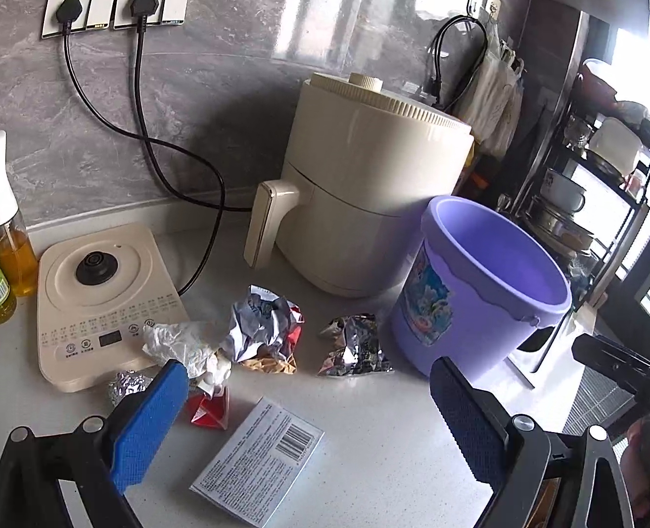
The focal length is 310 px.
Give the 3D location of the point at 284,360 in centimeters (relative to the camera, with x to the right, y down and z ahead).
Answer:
(-3.6, 8.6, 26.1)

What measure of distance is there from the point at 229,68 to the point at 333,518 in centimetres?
50.8

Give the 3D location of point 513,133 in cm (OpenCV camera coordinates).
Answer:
(51.0, -35.4, 64.9)

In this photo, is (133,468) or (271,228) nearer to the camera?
(133,468)

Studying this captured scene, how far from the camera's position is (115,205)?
348 mm

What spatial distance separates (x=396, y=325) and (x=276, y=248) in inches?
8.27

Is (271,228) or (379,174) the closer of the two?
(379,174)

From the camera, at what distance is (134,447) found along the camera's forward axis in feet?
0.199

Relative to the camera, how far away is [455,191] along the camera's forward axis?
719 mm

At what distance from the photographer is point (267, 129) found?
1.392 feet

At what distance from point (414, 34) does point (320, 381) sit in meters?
0.594

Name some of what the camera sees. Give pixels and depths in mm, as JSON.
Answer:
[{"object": "crumpled wrappers", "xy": [270, 330], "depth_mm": 234}, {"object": "countertop", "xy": [357, 479], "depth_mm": 221}, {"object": "bucket", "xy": [481, 291], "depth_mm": 228}, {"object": "air fryer", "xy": [372, 187], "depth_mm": 300}]

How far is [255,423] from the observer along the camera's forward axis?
222mm

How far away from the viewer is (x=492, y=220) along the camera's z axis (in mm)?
363

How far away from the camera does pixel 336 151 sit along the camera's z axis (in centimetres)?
30.4

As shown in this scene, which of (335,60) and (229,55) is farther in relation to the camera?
(335,60)

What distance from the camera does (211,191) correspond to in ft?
1.432

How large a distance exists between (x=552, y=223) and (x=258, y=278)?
70.9 cm
